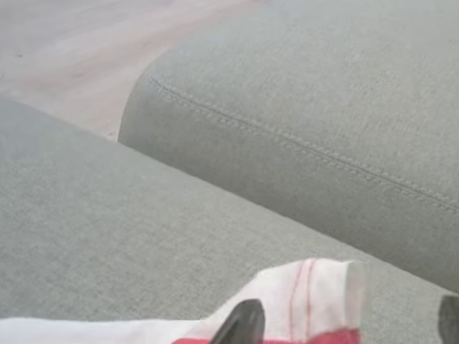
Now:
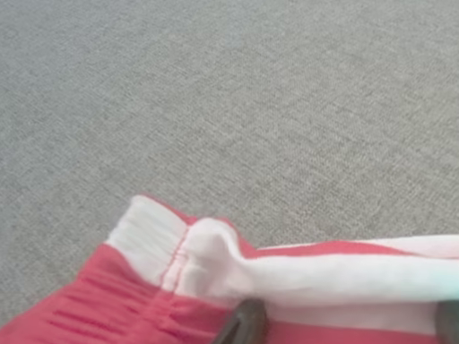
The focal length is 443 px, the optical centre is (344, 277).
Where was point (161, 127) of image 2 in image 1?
out of view
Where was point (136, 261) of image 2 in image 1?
out of view
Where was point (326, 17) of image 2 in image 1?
out of view
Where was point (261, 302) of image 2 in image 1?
out of view
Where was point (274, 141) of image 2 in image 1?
out of view
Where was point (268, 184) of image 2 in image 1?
out of view
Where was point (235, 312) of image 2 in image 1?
out of view
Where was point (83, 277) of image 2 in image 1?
out of view
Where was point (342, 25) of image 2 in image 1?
out of view
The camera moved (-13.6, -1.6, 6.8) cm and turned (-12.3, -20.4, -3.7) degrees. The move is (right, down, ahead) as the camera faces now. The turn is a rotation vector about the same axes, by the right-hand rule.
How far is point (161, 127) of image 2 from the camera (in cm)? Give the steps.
In image 1: out of view, so can't triangulate
Depth by eye ≈ 16.0 cm
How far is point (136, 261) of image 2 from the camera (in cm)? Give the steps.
In image 1: out of view, so can't triangulate
Depth by eye ≈ 10.7 cm
